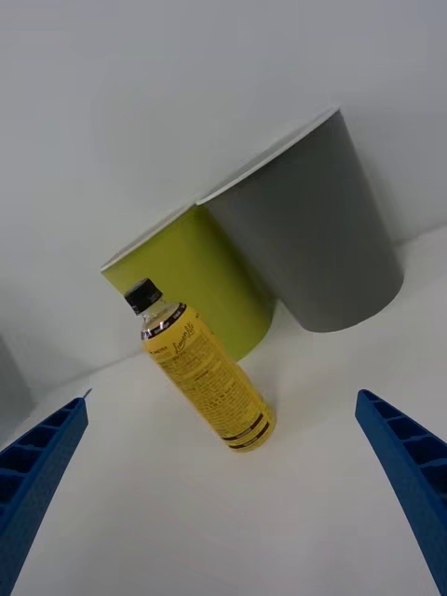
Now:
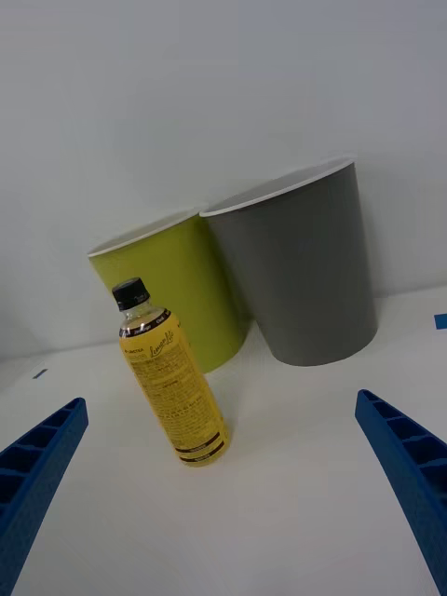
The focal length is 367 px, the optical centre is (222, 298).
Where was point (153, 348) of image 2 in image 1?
[176, 344]
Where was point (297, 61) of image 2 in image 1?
[259, 23]
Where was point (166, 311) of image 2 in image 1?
[181, 305]
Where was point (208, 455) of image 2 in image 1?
[255, 438]
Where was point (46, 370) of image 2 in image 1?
[91, 389]
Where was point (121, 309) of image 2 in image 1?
[137, 313]
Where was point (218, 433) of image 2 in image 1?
[261, 415]
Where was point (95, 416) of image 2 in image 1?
[143, 423]
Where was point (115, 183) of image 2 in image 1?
[111, 195]
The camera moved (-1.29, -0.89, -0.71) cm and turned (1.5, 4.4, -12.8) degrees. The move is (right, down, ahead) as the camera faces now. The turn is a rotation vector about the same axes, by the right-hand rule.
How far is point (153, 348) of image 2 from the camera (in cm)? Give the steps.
Same point in image 1: (176, 344)
Lens distortion: small
Corrected for the turn = (176, 344) rotated by (-1.5, -4.4, 12.8) degrees = (137, 340)
Disparity in x = 137 - 153 = -16 px
Pixels from centre = 137 - 222 = -85 px
Depth = (focal length × move right - pixels from centre × move ahead) / disparity = (367 × (-1.29) - (-85) × (-0.71)) / (-16) = (-473.43 - 60.35) / (-16) = -533.78 / (-16) = 33.4 cm
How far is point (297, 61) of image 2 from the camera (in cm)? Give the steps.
Same point in image 1: (259, 23)
Lens distortion: too large to triangulate
Estimated depth ≈ 47.5 cm
